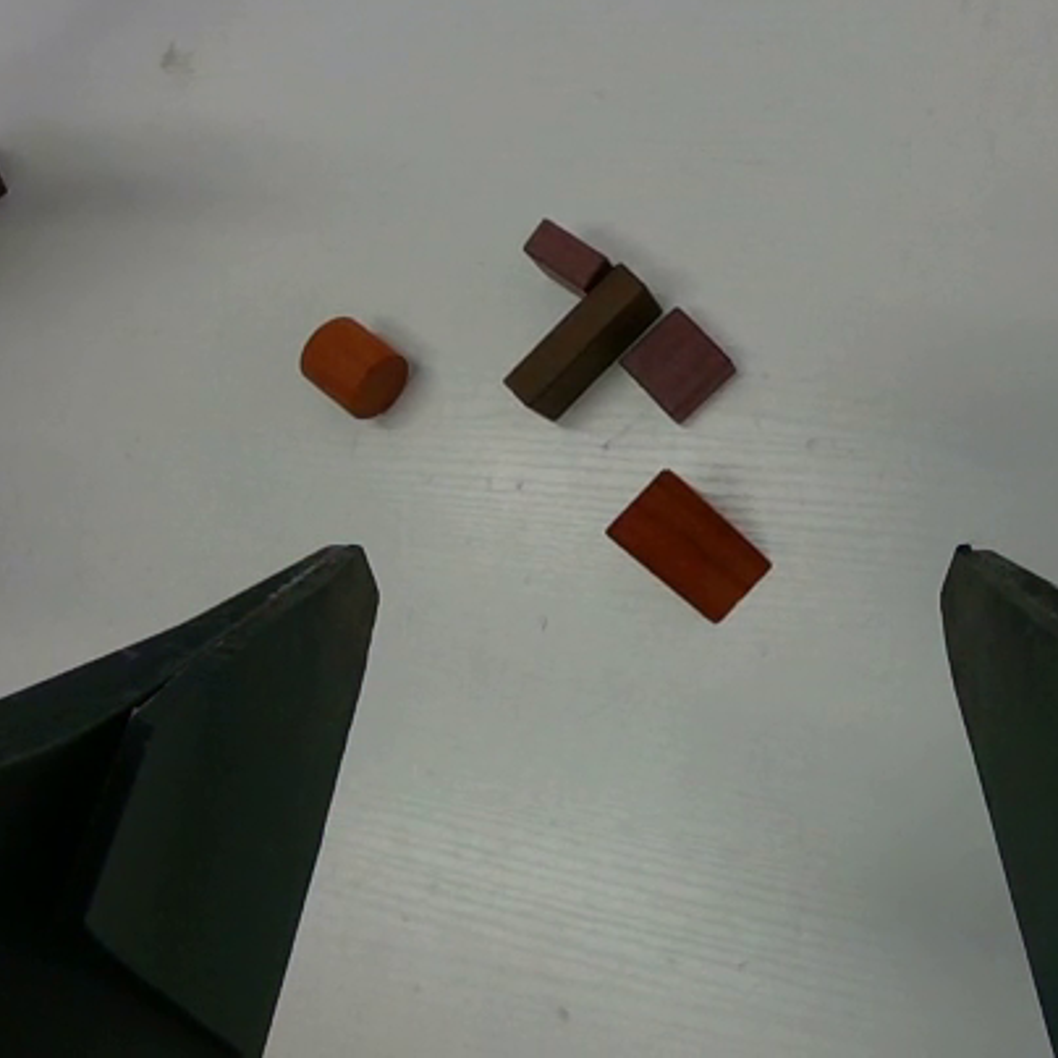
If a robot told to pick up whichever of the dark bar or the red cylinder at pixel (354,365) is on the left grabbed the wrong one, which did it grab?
the dark bar

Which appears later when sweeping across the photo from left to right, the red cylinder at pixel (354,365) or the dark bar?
the dark bar

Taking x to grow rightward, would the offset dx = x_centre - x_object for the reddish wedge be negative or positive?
negative

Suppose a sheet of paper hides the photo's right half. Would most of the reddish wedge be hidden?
yes

